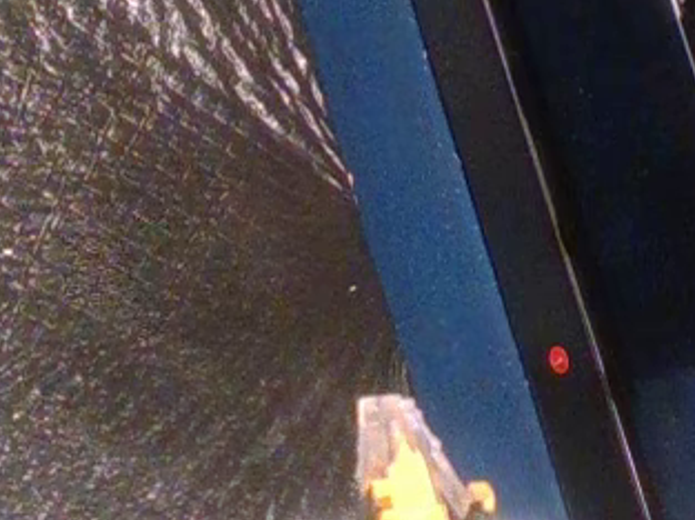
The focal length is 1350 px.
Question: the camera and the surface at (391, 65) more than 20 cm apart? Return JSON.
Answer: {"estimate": true}

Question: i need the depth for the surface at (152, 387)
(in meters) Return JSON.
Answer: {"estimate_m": 0.416}

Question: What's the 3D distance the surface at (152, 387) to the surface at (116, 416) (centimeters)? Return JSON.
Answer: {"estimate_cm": 1.5}

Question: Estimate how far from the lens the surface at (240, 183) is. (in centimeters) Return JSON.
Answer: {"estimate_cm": 44.9}

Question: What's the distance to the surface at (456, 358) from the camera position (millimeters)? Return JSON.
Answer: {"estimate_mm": 524}

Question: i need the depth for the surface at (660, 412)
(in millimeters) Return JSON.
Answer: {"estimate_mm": 498}

